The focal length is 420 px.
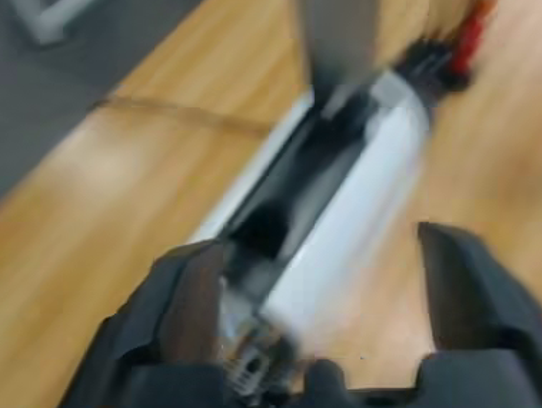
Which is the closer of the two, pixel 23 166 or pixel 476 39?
pixel 476 39

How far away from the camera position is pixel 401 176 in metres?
0.32

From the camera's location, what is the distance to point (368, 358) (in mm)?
417

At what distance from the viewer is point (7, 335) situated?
462mm

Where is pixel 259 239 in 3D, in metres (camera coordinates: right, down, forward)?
(-0.008, 0.023, 0.276)

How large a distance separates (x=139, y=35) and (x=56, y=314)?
5.143 ft

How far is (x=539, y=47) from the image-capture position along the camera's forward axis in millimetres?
635

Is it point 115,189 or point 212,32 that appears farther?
point 212,32

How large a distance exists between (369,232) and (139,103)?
1.369 feet

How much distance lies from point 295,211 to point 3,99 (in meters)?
1.73

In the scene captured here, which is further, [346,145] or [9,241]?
[9,241]

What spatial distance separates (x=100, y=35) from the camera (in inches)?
71.90

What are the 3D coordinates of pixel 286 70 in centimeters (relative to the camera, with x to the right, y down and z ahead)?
(2.4, -18.2, 63.0)

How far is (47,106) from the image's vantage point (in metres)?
1.66

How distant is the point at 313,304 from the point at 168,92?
44.0cm

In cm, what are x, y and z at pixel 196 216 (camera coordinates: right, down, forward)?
(-8.7, 1.6, 51.8)

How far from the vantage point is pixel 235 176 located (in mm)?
544

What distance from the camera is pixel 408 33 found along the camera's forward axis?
26.01 inches

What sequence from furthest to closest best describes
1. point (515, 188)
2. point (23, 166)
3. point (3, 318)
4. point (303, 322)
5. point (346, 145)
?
point (23, 166), point (515, 188), point (3, 318), point (346, 145), point (303, 322)

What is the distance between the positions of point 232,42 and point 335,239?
468mm

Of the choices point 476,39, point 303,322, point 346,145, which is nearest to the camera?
point 303,322

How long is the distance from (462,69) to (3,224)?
62.3 centimetres

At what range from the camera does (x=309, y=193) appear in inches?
11.19
